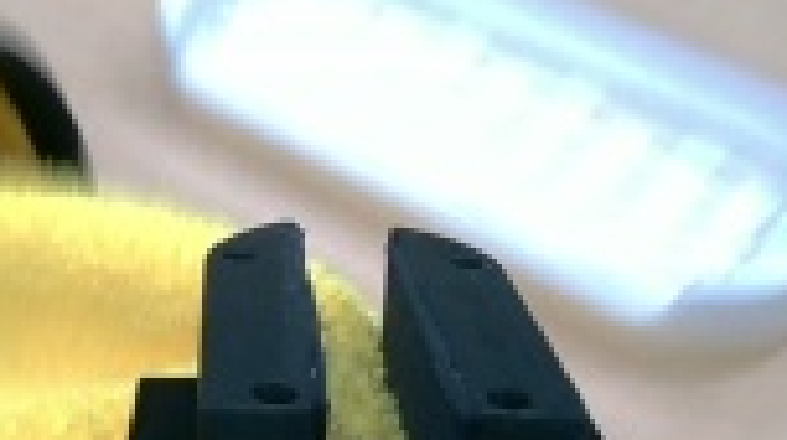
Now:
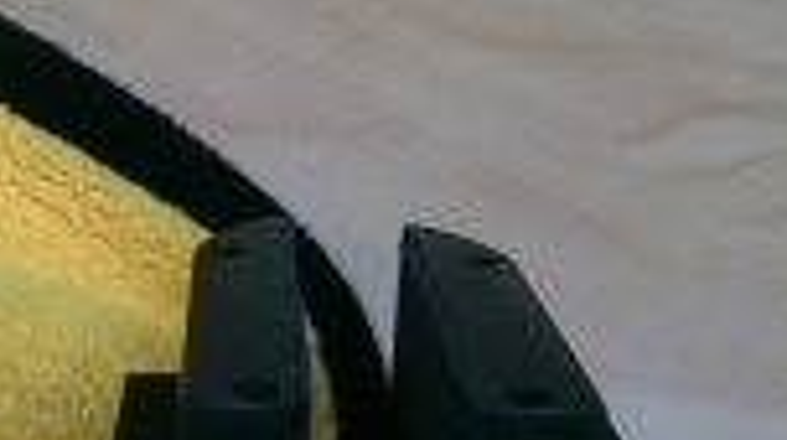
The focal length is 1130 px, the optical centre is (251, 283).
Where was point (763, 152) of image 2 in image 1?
out of view
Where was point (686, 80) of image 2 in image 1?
out of view
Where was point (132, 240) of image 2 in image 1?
out of view
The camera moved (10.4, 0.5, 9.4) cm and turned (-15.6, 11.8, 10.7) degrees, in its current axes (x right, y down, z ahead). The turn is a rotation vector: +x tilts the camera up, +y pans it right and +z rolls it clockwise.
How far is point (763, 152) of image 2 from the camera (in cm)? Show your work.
Match in image 1: out of view, so can't triangulate
Estimated depth ≈ 13.2 cm
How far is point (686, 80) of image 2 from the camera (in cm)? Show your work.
Match in image 1: out of view, so can't triangulate
Estimated depth ≈ 13.6 cm
